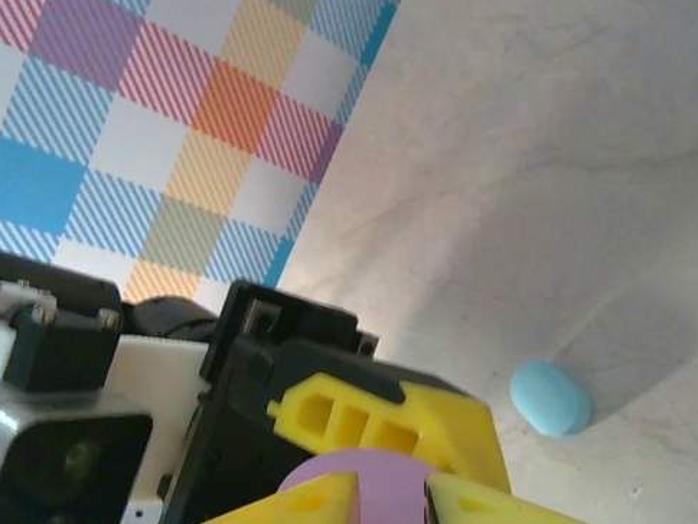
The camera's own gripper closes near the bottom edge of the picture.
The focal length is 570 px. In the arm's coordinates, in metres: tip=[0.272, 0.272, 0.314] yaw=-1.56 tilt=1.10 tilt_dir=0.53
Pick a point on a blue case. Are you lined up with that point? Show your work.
Blue case: pixel (551, 396)
Spot straight below the gripper: (391, 501)
Offset right in the image ≈ -0.120 m (as if seen from straight overhead; perspective puts the point's pixel right of the landing spot)
Offset up in the image ≈ 0.086 m
Image right, in the arm's axes = (cos(yaw), sin(yaw)) = (cos(-1.56), sin(-1.56)) = (0.011, -1.000)
Image up, in the arm's axes = (-sin(yaw), cos(yaw)) = (1.000, 0.011)
Move = offset right × image right + offset up × image up = -0.120 × (0.011, -1.000) + 0.086 × (1.000, 0.011) = (0.085, 0.121) m
Target = tip + move = (0.272, 0.272) + (0.085, 0.121) = (0.357, 0.393) m
Length of the move = √(0.085² + 0.121²) = 0.148 m
Lined up (within 0.02 m)? 0.148 ≥ 0.02, so no
